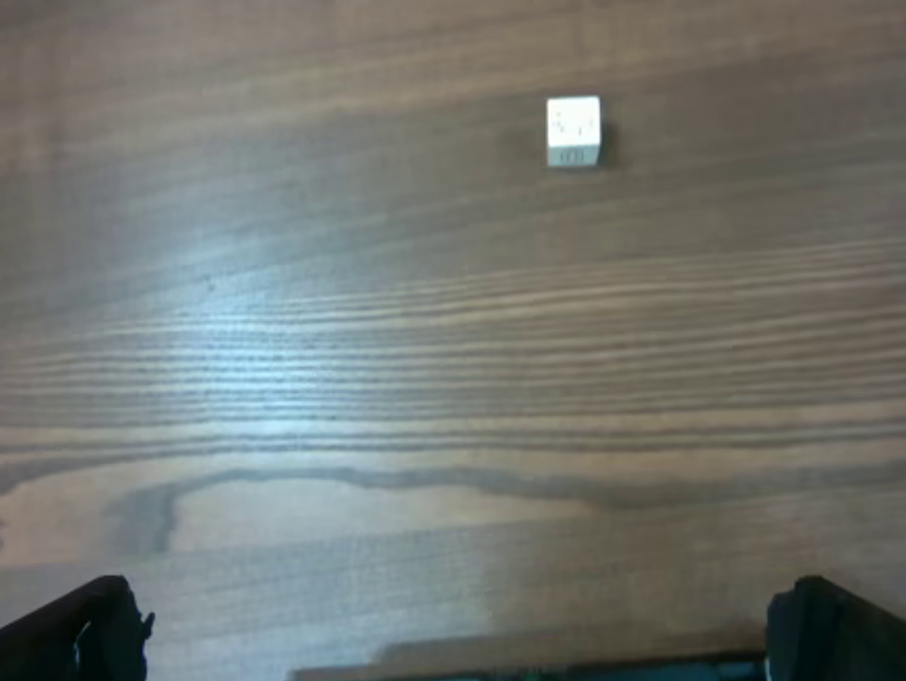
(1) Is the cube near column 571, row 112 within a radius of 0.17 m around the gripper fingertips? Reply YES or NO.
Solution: NO
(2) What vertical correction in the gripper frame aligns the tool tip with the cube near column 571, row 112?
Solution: 0.038 m up
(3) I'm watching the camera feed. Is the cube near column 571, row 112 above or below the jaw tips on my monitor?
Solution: above
